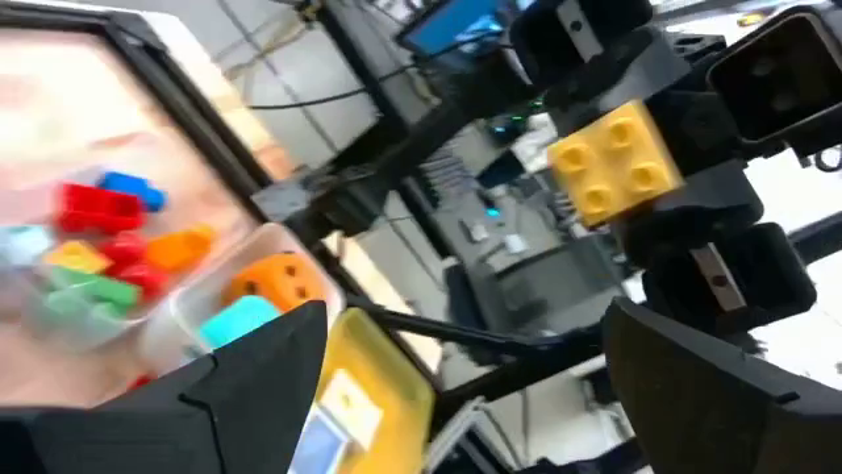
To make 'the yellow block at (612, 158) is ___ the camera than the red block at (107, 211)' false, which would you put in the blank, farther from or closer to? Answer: farther from
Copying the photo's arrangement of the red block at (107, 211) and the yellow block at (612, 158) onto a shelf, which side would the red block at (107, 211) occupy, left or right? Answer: left
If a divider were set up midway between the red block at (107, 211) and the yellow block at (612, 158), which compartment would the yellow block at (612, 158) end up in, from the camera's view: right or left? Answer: right
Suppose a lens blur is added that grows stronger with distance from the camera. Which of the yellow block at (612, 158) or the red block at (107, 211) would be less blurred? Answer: the yellow block
